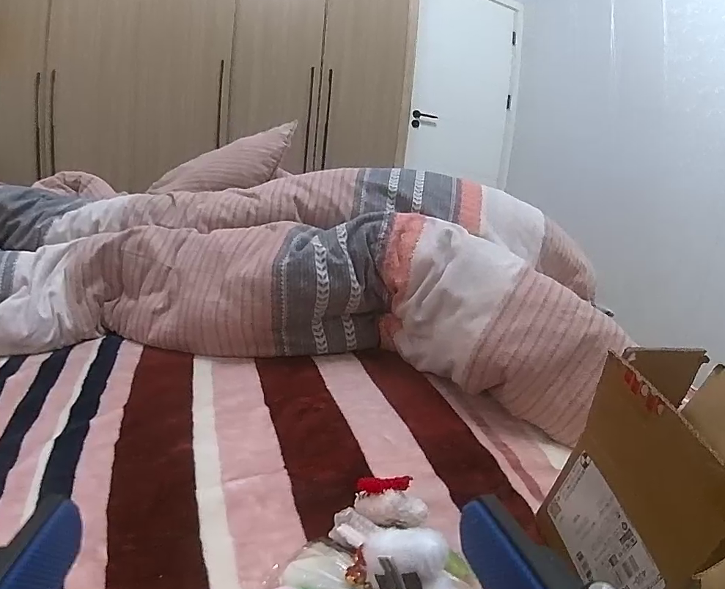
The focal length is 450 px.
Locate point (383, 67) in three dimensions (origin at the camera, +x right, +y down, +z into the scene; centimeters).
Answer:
(15.2, -112.3, 203.1)

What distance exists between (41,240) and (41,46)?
164.6 centimetres

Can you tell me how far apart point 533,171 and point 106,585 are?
122.03 inches

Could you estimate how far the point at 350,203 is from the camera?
2.316 feet

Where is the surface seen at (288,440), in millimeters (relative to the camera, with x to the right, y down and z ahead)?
(-68, 137, 404)

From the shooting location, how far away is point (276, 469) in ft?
1.198

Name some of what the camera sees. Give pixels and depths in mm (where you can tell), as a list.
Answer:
- white plush (410, 568): 208 mm
- open cardboard box (655, 495)

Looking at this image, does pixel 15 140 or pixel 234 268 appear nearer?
pixel 234 268

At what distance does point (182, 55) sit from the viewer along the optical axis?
170.5 cm

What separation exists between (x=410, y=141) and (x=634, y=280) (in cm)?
157.5

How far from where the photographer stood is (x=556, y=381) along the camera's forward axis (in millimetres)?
456

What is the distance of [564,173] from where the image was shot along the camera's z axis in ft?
8.361

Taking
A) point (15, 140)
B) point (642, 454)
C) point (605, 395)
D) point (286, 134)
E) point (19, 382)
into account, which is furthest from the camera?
point (15, 140)

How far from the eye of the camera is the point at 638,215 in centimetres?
202.1

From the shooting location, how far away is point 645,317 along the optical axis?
1.993 meters

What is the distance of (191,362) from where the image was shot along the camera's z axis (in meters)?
0.532

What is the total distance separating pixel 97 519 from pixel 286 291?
325mm

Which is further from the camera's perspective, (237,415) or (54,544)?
(237,415)
